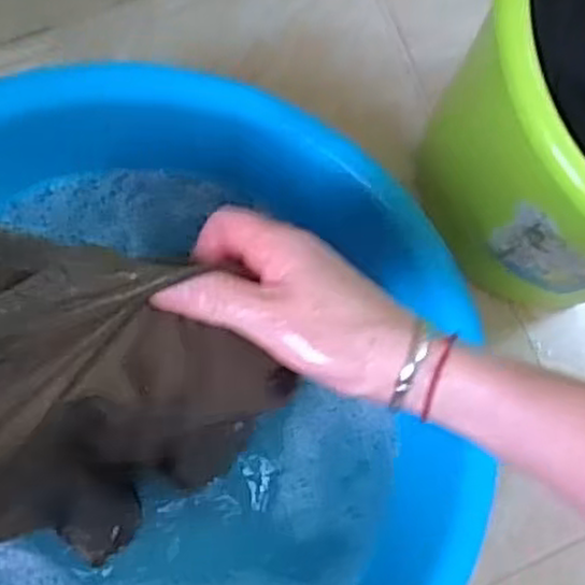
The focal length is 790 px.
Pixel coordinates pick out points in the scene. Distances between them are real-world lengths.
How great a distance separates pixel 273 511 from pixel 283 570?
0.05m

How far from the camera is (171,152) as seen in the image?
64.7cm

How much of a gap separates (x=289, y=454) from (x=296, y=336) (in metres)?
0.30

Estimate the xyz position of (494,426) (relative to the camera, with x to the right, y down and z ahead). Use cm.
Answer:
(8.4, 5.7, 32.4)

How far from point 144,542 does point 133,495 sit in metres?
0.04

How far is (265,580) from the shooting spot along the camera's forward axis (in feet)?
1.99

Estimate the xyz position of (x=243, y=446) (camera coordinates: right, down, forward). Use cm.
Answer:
(-3.9, 12.6, 62.3)

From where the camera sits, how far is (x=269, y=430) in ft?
2.05

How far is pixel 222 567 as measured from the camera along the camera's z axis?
0.60m

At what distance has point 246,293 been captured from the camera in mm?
351

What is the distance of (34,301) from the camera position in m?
0.32

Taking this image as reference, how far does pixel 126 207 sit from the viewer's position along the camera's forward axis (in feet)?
2.14

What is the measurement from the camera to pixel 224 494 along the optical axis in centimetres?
61.7

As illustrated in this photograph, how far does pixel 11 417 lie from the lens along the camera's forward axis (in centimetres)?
33.1

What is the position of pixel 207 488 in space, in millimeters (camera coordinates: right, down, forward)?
(-68, 158, 617)
